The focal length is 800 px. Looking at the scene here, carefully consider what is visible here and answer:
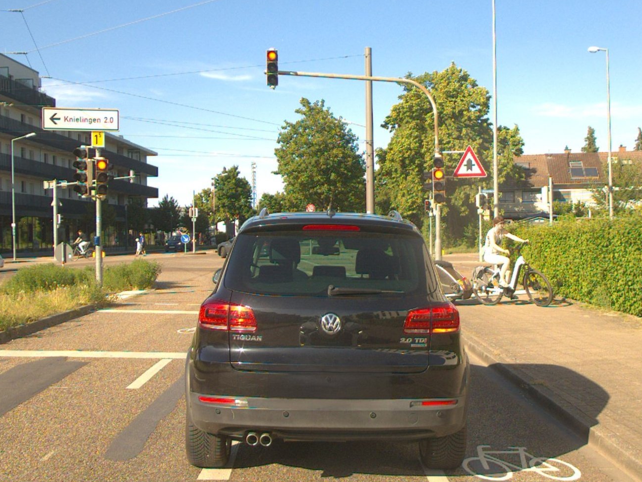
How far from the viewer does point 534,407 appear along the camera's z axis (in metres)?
7.44

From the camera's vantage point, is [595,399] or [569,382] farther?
[569,382]

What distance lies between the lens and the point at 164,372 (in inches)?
348

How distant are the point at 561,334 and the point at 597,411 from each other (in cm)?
485

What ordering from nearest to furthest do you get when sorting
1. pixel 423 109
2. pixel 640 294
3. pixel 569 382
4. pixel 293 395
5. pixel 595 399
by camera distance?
pixel 293 395
pixel 595 399
pixel 569 382
pixel 640 294
pixel 423 109

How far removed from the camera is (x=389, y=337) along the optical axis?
464cm

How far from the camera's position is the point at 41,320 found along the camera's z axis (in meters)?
12.9

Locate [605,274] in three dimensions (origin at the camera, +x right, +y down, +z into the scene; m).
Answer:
(5.26, 0.59, 14.70)

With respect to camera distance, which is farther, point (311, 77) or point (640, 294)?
point (311, 77)

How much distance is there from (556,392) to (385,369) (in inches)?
131

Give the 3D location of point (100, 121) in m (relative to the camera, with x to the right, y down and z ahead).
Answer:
(-5.30, -2.74, 19.41)

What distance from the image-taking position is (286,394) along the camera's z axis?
15.0 ft

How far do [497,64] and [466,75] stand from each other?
2910 cm

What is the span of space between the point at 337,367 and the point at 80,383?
15.2 ft

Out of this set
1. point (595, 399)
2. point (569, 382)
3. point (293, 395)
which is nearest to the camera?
point (293, 395)

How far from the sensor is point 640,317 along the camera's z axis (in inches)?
508

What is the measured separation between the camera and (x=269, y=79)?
63.2ft

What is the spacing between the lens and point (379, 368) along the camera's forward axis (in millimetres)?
4628

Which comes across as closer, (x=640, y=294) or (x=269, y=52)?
(x=640, y=294)

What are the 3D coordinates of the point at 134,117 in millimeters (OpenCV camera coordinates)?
(-4561, -2874, 19713)

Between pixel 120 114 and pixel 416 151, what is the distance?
3153 cm

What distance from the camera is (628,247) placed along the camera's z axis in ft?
44.1

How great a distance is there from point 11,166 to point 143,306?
58746mm
